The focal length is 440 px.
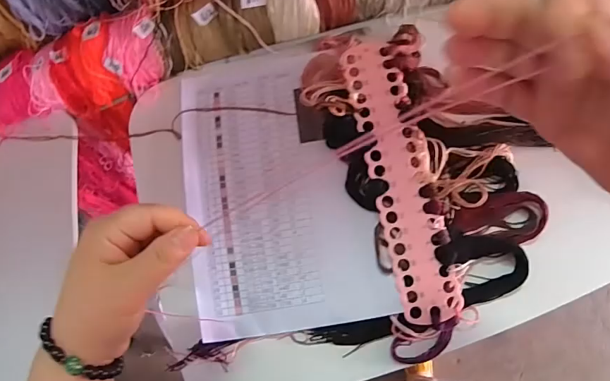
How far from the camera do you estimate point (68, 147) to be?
48.4 cm

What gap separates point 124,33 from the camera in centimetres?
44.5

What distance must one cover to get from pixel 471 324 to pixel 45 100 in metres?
0.568

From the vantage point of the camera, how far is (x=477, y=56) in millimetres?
158

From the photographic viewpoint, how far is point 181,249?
0.857 ft

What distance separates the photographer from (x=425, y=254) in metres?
0.402

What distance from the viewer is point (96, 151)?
2.076 feet

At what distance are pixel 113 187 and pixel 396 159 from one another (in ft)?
1.761

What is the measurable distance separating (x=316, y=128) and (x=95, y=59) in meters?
0.274

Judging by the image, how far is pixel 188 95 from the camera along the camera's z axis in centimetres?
48.8

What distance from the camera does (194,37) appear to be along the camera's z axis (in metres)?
0.457

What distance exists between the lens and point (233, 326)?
419mm

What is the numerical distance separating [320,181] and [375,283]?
0.117 meters

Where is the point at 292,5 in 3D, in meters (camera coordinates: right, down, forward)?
(-0.019, -0.195, 0.433)

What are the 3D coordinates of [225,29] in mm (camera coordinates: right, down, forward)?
(-91, -174, 446)

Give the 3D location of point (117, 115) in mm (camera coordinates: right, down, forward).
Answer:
(-258, -102, 545)
